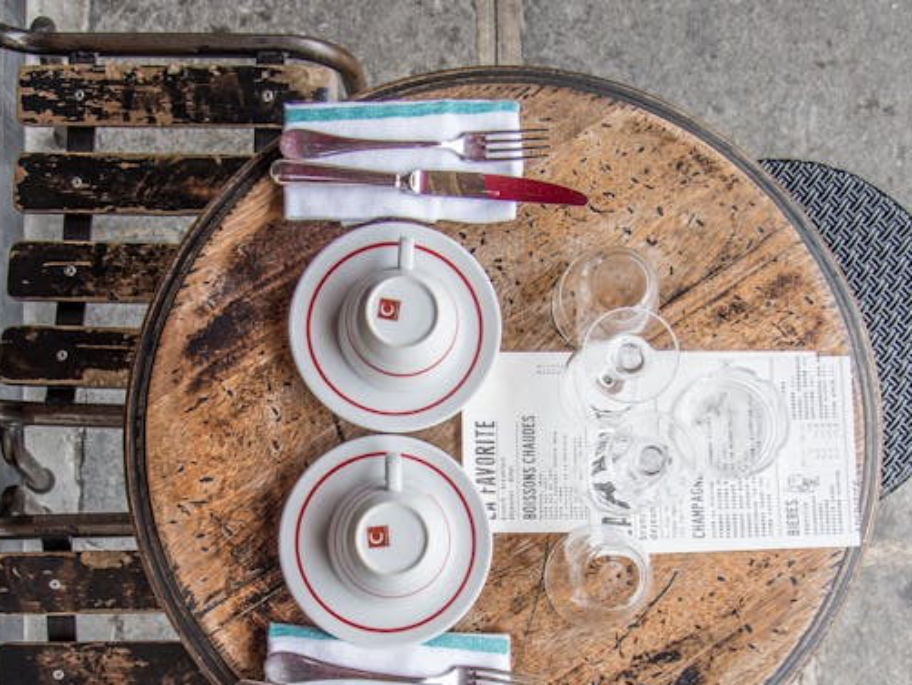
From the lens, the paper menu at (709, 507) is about 116cm away.
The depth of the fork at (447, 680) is 112cm.
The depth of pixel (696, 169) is 119cm.
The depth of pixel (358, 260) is 113cm.
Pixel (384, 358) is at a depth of 109cm.
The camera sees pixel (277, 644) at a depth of 113cm.
